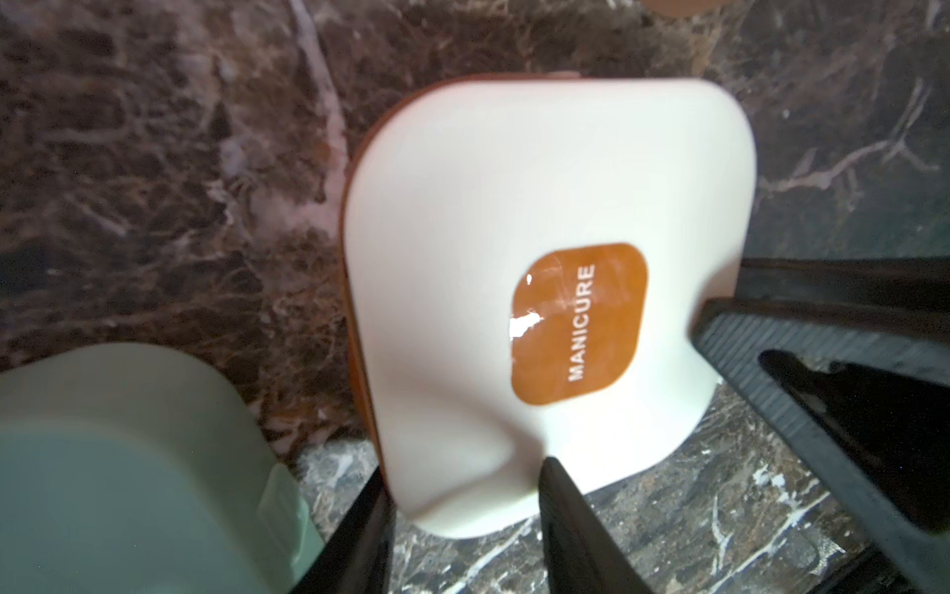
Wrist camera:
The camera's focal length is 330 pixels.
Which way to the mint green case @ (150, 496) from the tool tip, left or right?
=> left
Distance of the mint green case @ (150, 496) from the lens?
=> roughly 6.1cm
